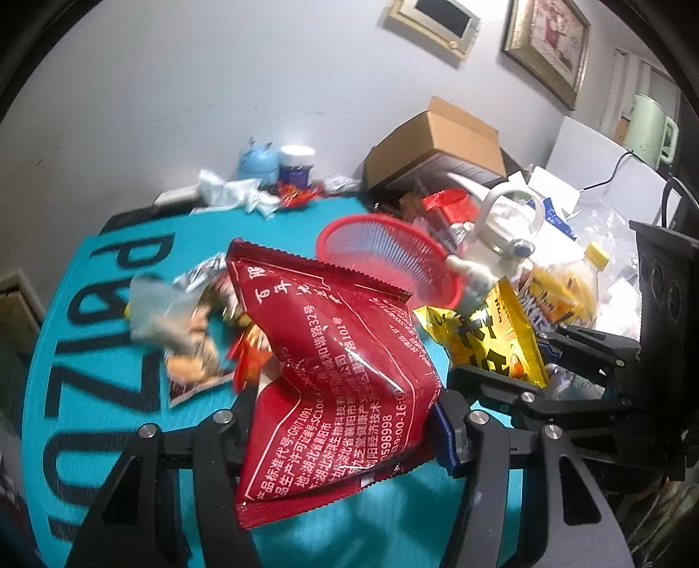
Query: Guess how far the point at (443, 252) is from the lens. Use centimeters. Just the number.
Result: 34.5
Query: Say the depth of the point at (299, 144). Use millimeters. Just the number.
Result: 510
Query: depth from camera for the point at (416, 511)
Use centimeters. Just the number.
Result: 17.0
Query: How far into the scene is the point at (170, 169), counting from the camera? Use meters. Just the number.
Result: 0.426
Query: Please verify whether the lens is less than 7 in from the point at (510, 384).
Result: yes
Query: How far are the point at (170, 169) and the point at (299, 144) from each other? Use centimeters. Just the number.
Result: 28.7
